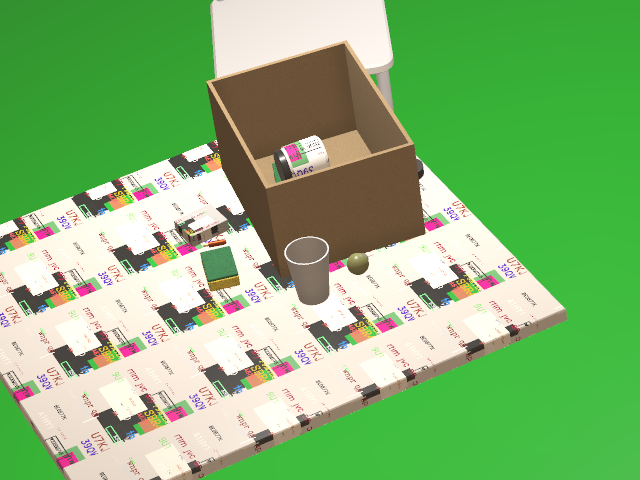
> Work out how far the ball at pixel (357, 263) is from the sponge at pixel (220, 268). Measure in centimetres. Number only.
27
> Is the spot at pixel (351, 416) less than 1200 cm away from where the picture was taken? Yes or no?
Yes.
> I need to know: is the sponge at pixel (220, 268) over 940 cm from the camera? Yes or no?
No.
